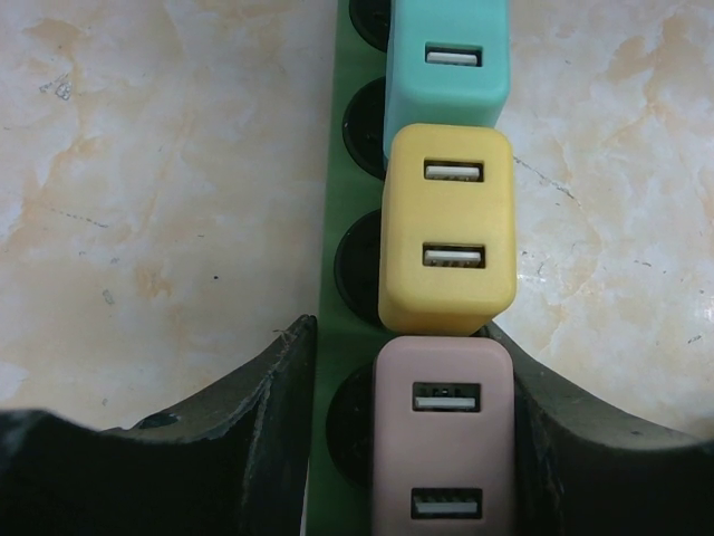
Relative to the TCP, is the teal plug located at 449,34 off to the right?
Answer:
Yep.
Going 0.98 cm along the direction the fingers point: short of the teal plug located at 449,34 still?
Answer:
Yep.
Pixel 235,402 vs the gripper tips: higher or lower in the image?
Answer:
Lower.
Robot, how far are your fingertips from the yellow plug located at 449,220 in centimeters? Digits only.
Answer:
6.3
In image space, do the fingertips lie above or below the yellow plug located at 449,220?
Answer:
Below.
